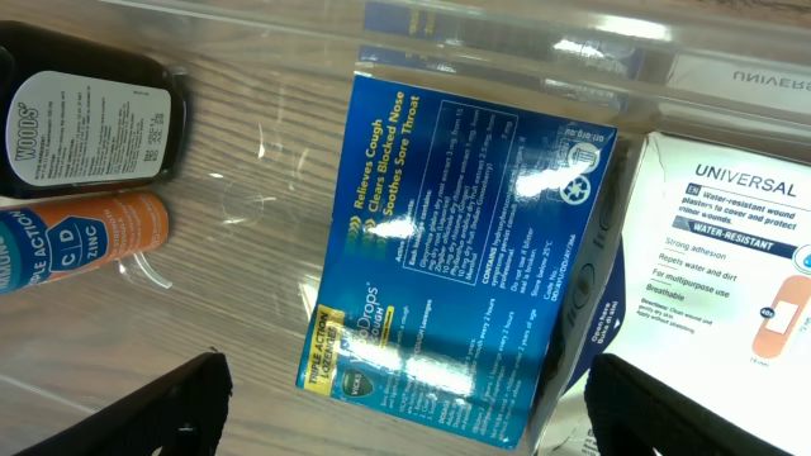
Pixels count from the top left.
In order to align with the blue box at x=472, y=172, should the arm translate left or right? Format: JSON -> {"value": "right"}
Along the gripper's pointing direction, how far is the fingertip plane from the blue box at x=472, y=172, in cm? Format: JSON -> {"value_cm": 5.1}
